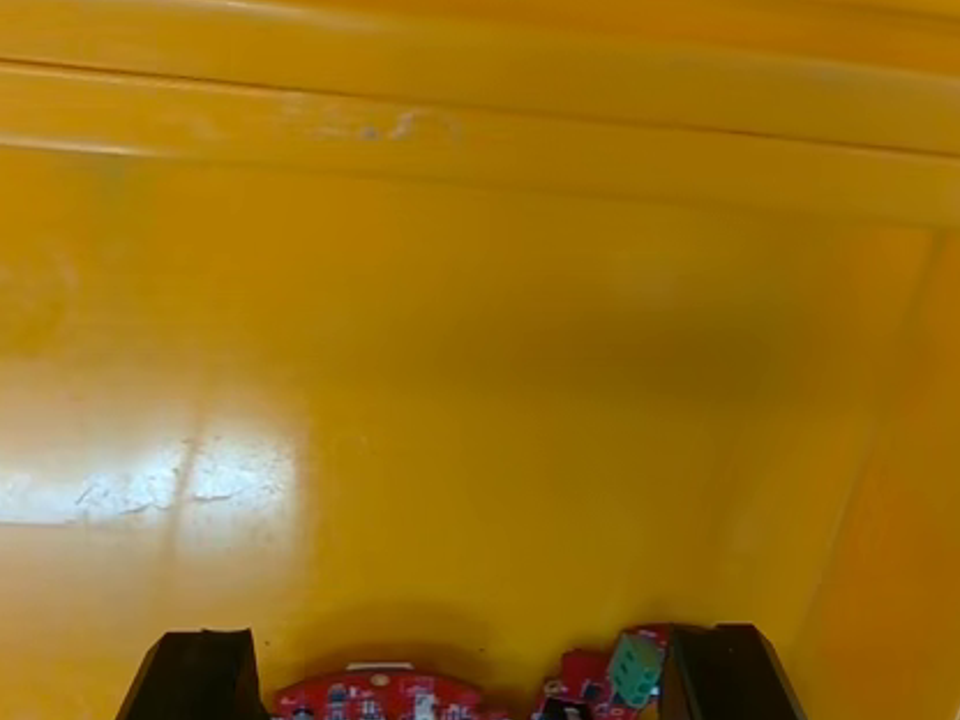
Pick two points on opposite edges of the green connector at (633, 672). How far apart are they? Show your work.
Actual span ≈ 2.1 cm
Endpoints: (625, 699), (645, 638)
Span in the image = sqrt((645 - 625)^2 + (699 - 638)^2) = 64 px
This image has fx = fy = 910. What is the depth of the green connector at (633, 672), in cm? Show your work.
Depth = focal length * actual span / span in the image = 910 * 2.1 / 64 = 29.9 cm
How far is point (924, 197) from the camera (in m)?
0.175
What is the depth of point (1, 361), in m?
0.241
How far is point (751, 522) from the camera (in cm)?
28.5
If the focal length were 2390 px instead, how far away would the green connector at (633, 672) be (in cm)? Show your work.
Depth = focal length * actual span / span in the image = 2390 * 2.1 / 64 = 78.4 cm
